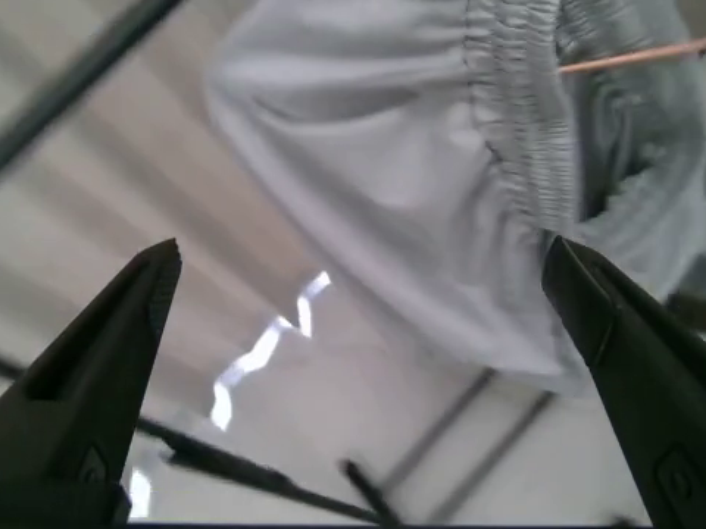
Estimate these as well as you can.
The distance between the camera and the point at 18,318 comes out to 1.03 m.
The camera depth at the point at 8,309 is 1.01 m.
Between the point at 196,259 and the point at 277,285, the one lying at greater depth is the point at 277,285.
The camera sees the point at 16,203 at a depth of 0.94 m.
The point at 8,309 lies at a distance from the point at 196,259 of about 0.44 m.
